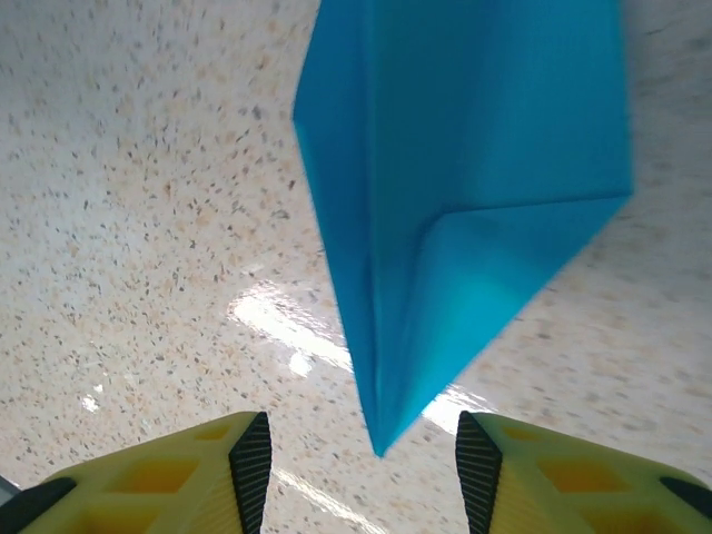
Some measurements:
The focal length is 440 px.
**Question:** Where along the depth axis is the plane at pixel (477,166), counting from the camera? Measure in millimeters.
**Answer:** It's 140 millimeters away.

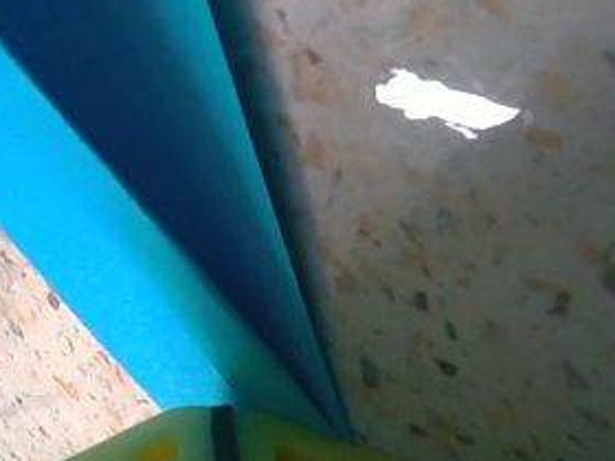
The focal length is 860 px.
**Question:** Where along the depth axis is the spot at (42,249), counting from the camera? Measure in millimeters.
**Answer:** It's 106 millimeters away.

